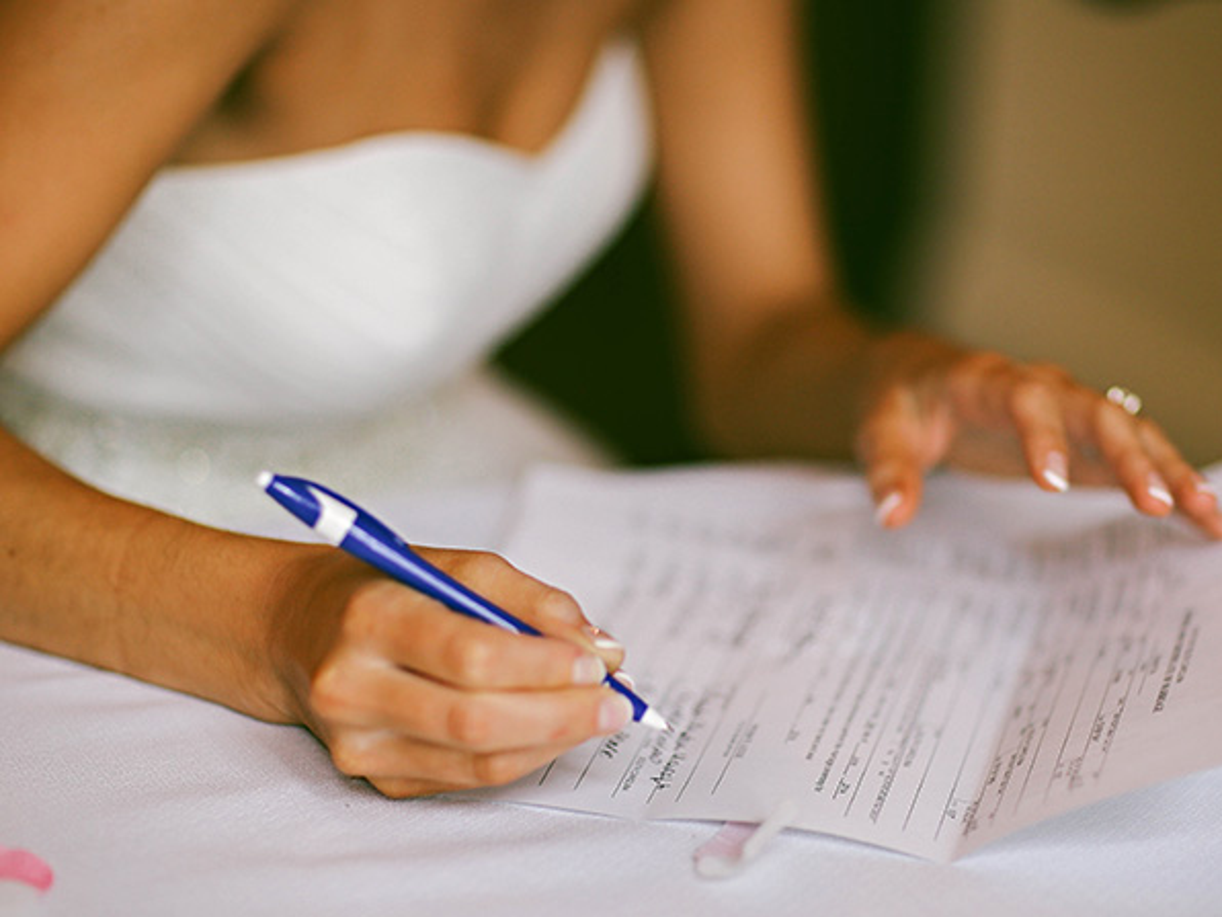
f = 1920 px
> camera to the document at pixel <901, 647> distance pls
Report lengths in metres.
about 0.645 m
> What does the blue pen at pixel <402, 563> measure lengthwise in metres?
about 0.129 m
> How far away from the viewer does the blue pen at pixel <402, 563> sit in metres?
about 0.518 m
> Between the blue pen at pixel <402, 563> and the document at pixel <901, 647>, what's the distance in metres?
about 0.197 m
